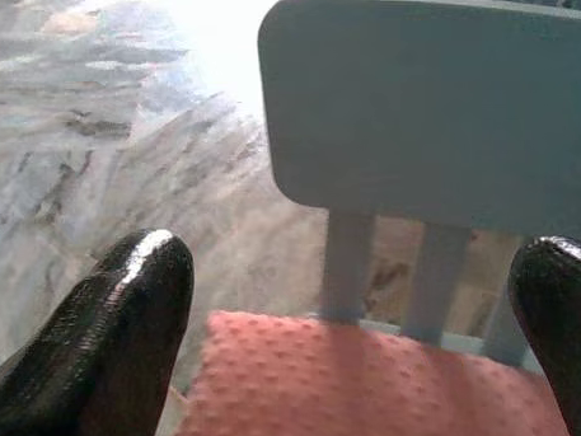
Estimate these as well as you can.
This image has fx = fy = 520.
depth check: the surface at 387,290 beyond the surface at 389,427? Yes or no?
yes
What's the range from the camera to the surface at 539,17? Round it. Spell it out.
thirty-six centimetres
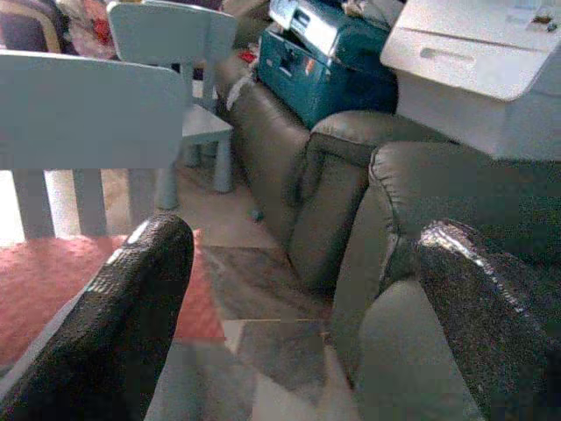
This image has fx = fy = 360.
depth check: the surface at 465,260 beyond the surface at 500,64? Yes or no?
no
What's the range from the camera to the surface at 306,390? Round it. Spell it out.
eighty-seven centimetres
